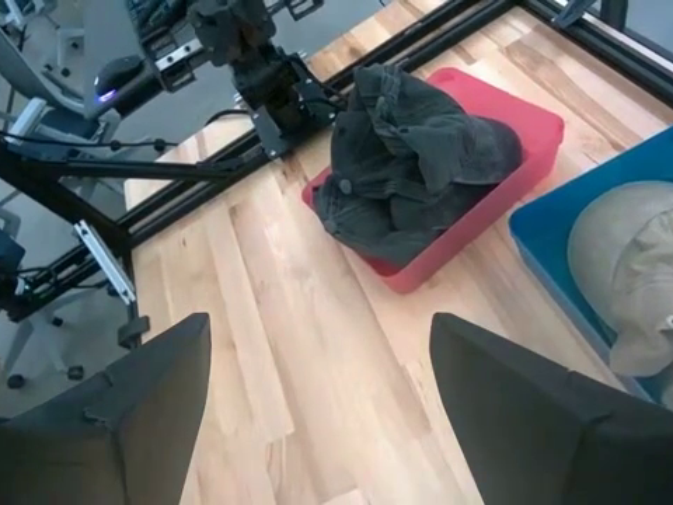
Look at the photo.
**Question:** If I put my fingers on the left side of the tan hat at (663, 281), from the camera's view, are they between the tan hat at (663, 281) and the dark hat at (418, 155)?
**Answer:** yes

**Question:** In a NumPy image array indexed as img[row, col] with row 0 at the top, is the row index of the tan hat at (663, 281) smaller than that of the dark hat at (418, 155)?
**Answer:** no

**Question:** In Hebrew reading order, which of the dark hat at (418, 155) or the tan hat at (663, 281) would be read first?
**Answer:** the tan hat

